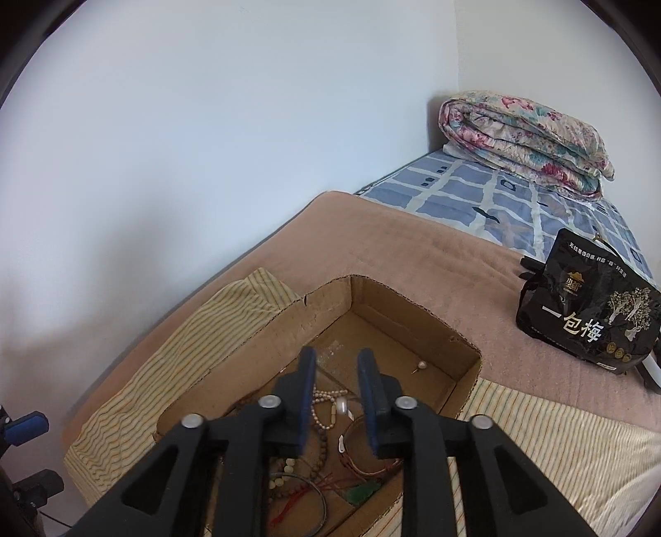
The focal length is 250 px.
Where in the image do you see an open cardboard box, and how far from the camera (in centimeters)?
(265,331), 22.7 centimeters

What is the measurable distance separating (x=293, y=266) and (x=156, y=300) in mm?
227

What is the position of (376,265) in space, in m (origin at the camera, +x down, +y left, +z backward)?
(-0.032, -0.066, -0.375)

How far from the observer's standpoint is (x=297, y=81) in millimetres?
342

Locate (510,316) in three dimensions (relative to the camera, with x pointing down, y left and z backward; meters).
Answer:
(0.040, -0.243, -0.283)

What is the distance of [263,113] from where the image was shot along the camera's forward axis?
0.334 metres

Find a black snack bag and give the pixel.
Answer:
(587,322)

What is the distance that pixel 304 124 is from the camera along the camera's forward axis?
0.407m

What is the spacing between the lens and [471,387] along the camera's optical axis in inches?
6.65

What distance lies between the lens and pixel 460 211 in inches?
19.71

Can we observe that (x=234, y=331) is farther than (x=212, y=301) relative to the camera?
No

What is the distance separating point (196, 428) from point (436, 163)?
0.957 m

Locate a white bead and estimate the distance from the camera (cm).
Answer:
[341, 405], 22.5 cm

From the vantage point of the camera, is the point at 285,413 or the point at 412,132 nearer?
the point at 285,413

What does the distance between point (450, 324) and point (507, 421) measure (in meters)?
0.140

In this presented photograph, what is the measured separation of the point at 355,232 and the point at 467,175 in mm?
530

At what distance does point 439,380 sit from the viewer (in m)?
0.232

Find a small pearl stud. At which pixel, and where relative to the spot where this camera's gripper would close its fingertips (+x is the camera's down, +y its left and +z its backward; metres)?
(422, 364), offset (0.043, -0.091, -0.112)

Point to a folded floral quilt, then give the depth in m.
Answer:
(525, 136), 0.593 m

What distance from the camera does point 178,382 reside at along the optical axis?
0.252 metres

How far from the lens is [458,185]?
620mm
